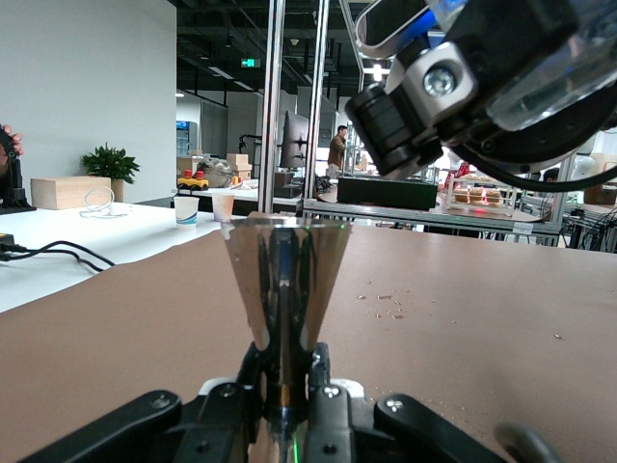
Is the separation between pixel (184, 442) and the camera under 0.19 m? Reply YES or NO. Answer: YES
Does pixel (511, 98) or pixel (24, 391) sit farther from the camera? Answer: pixel (24, 391)
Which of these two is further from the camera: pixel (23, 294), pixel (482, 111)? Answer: pixel (23, 294)
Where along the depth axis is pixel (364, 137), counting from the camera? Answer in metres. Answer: 0.200 m
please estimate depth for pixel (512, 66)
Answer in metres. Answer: 0.158 m
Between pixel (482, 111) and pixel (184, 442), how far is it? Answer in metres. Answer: 0.177 m
